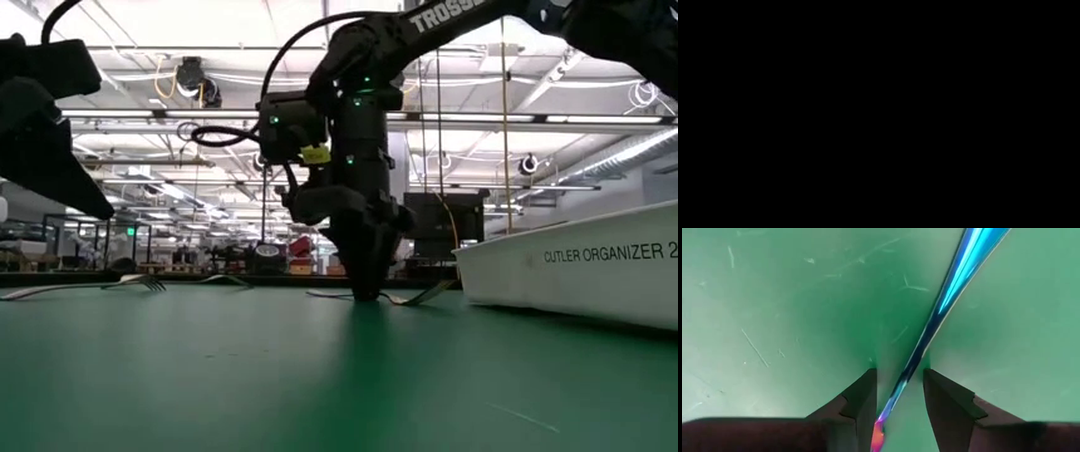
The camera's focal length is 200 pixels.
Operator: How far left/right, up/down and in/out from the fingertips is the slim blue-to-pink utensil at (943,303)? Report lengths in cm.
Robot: 1.7 to the right, then 4.0 up, then 0.6 back
